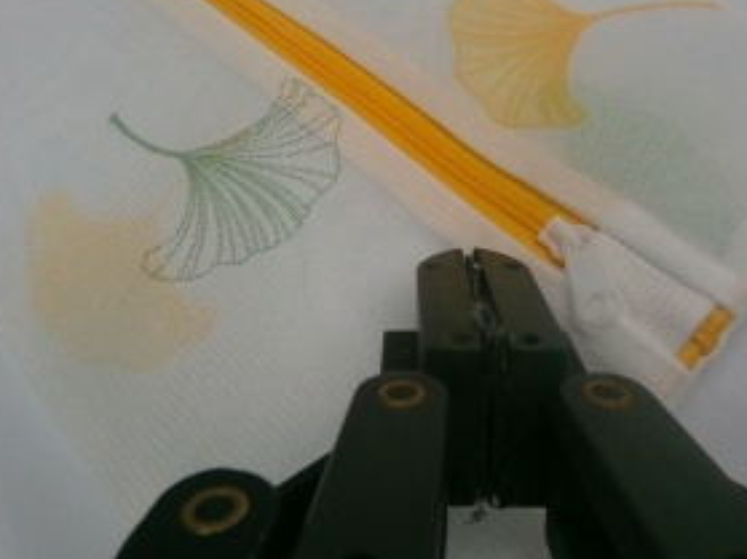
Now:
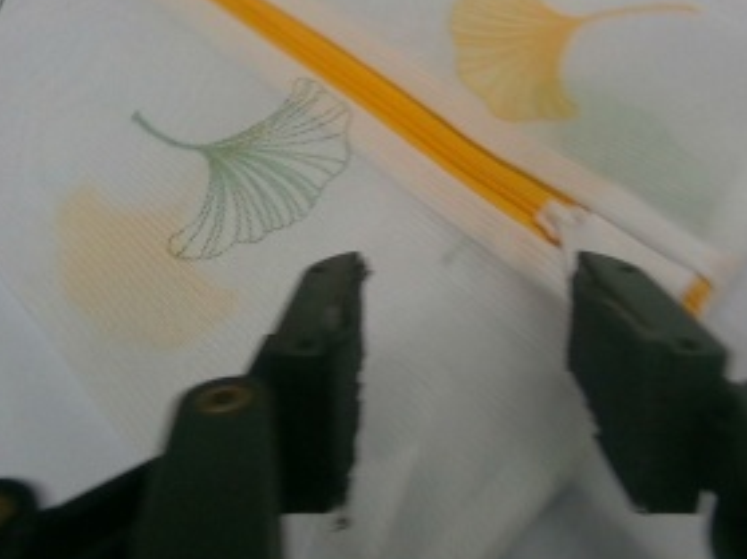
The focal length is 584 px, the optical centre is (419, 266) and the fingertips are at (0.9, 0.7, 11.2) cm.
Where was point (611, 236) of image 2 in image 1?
[620, 258]
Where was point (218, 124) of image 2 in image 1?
[199, 129]
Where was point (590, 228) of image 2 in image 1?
[597, 249]
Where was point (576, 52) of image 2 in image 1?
[586, 52]
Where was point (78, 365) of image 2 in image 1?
[41, 383]
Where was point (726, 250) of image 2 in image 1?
out of view
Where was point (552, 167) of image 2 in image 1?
[558, 179]
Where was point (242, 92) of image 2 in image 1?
[226, 94]
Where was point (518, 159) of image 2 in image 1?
[521, 170]
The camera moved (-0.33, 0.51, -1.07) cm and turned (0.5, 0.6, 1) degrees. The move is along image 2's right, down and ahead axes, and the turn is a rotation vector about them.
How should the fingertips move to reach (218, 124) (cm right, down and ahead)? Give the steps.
Match in image 1: (199, 129)
Lens distortion: small
Corrected for the turn = (199, 129) rotated by (-0.5, -0.6, -1) degrees = (190, 138)
Shift in x = 190 - 218 = -28 px
Pixels from centre = 190 - 419 = -229 px
Depth = (focal length × move right - pixels from centre × move ahead) / shift = (584 × (-0.33) - (-229) × (-1.07)) / (-28) = (-192.72 - 245.03) / (-28) = -437.75 / (-28) = 15.6 cm
Right of the camera = (x - centre x) × depth / focal length = (218 - 419) × 15.6 / 584 = -5.4 cm
Down from the camera = (y - centre y) × depth / focal length = (124 - 266) × 15.6 / 584 = -3.8 cm
From the fingertips = (right, down, depth) - fingertips = (-5.4, -3.8, 15.6) - (0.9, 0.7, 11.2) = (-6.3, -4.5, 4.4) cm
Between the fingers? no
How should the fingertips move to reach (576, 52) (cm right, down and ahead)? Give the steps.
Match in image 1: (586, 52)
Lens distortion: small
Corrected for the turn = (586, 52) rotated by (-0.5, -0.6, -1) degrees = (575, 56)
Shift in y = 56 - 52 = 4 px, too small to triangulate
Depth ≈ 14.5 cm
Right of the camera = (x - centre x) × depth / focal length = (576 - 419) × 14.5 / 584 = 3.9 cm
Down from the camera = (y - centre y) × depth / focal length = (52 - 266) × 14.5 / 584 = -5.3 cm
From the fingertips = (right, down, depth) - fingertips = (3.9, -5.3, 14.5) - (0.9, 0.7, 11.2) = (3.0, -6.0, 3.3) cm
Between the fingers? no
